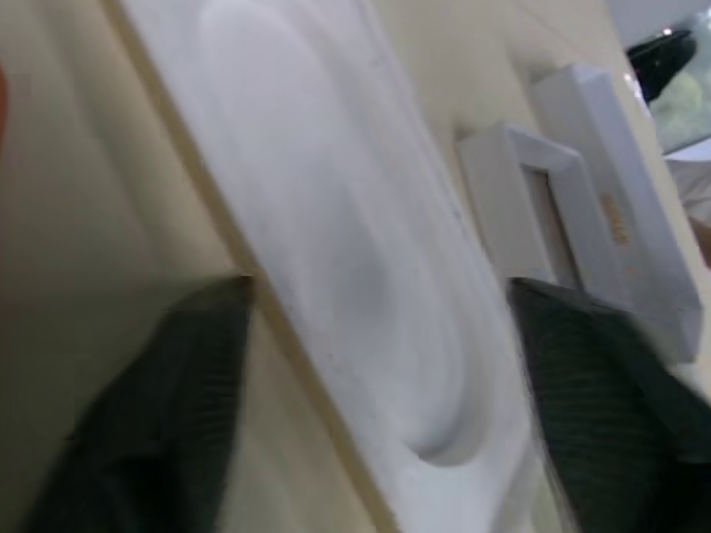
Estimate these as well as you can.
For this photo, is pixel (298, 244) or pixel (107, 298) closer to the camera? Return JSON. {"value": "pixel (107, 298)"}
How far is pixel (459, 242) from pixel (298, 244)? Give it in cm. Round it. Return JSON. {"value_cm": 8}
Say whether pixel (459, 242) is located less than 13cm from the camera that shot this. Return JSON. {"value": false}
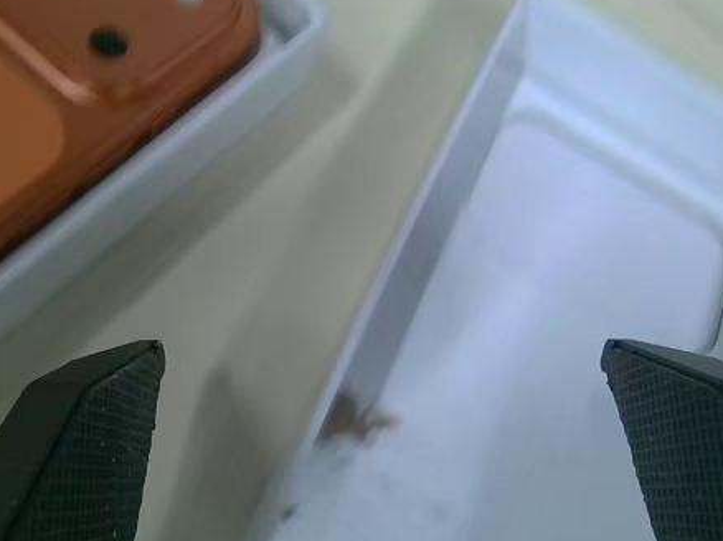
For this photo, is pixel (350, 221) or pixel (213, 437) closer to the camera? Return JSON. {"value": "pixel (213, 437)"}
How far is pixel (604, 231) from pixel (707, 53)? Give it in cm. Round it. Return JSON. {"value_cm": 8}
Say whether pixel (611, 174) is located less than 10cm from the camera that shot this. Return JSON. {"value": false}
